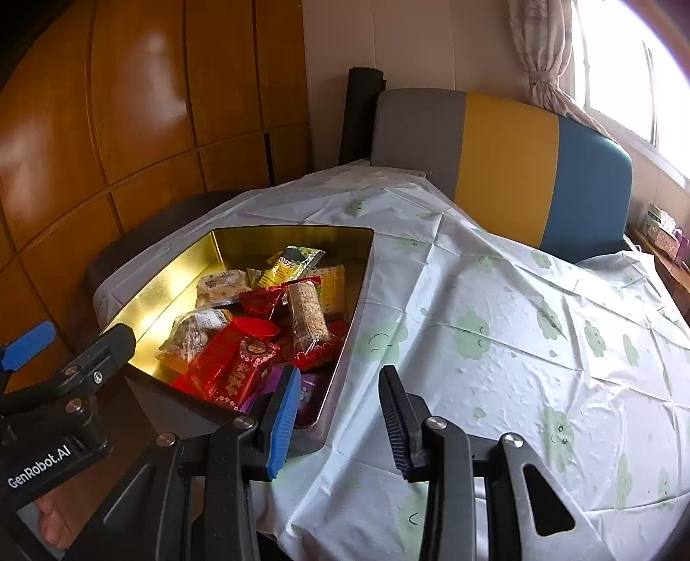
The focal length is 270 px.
How do the spot at pixel (x=311, y=121) and the spot at pixel (x=305, y=404) compare, which is closer to the camera? Tell me briefly.
Looks like the spot at pixel (x=305, y=404).
Determine whether the spot at pixel (x=453, y=266) or the spot at pixel (x=163, y=351) is closer to the camera. Tell me briefly.
Closer: the spot at pixel (x=163, y=351)
From the camera, how far is the spot at pixel (x=313, y=90) in m? No need to be exact. Tell me briefly.
Approximately 1.14 m.
How far back from the lens is the spot at pixel (x=315, y=113) in m? No need to be exact. Tell me briefly.
Looks like 1.23 m.
What is the direct line distance between the spot at pixel (x=453, y=266) and the spot at pixel (x=313, y=90) in m? No need to be exact. Tell me briefly.
The distance is about 1.40 m.
the depth at the spot at pixel (x=377, y=269) in m? No need to be exact. Tell me briefly.
0.36 m, roughly.
